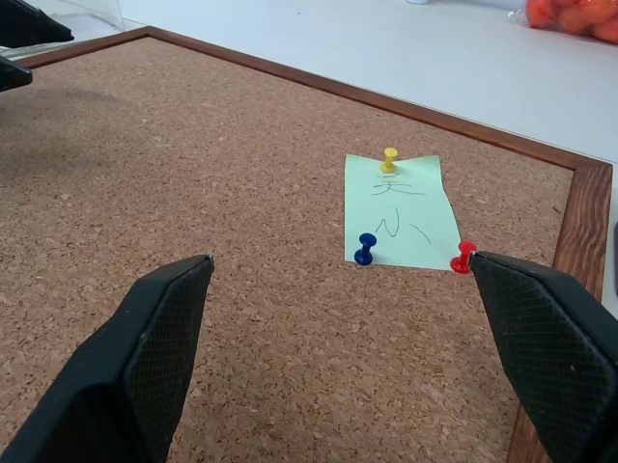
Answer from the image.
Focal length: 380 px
Point to a green note, then give the depth in inches. It may not be in the frame, in which case answer 'absent'.
(402, 213), 6.9 in
Find the depth of the yellow pushpin. It may not be in the frame, in which case answer 'absent'.
7.7 in
